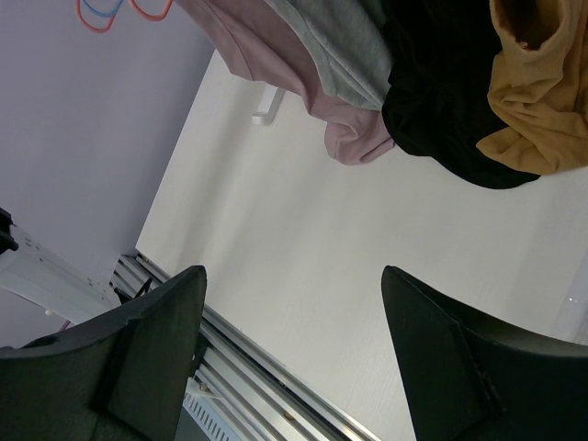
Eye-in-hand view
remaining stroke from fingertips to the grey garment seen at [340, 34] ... 0.300 metres
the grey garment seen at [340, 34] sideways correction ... 0.046 metres to the right
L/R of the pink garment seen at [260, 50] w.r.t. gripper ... left
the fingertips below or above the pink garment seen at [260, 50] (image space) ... below
